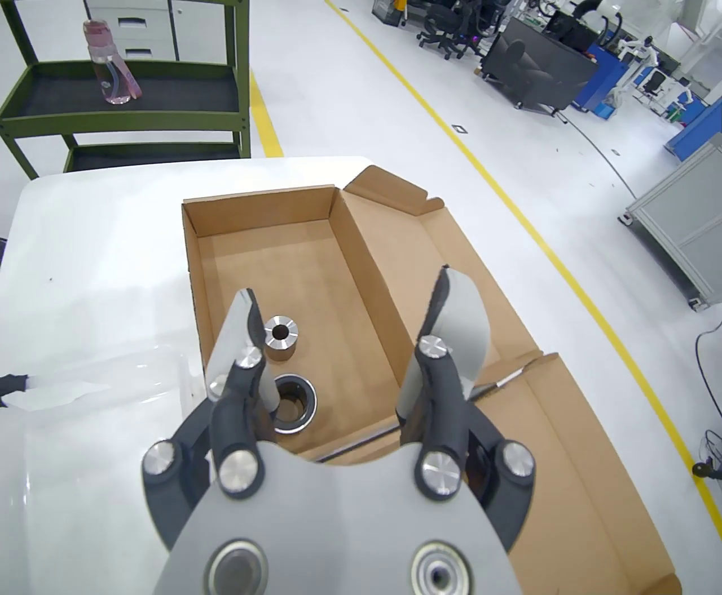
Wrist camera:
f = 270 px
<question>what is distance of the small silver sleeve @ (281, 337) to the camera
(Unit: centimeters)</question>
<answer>30.5 centimeters</answer>
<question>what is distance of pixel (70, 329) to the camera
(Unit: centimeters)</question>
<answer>29.2 centimeters</answer>
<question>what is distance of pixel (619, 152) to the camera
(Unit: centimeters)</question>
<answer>259.4 centimeters</answer>
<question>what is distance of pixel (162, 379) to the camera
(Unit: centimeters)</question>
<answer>28.8 centimeters</answer>
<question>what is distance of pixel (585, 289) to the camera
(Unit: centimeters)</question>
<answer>139.4 centimeters</answer>
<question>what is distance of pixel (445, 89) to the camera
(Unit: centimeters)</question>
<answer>229.6 centimeters</answer>
